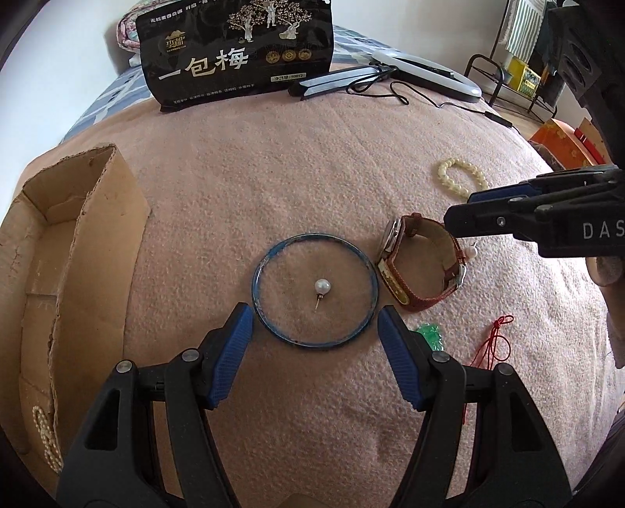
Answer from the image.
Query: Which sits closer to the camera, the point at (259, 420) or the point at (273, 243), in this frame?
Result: The point at (259, 420).
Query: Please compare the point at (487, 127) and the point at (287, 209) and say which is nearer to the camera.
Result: The point at (287, 209).
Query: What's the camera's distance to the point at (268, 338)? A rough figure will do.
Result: 0.12m.
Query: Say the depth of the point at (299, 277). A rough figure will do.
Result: 0.13m.
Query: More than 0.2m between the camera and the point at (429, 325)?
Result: No.
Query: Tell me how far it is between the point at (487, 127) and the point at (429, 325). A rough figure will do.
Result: 0.36m.
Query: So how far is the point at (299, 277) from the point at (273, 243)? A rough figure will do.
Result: 0.03m.
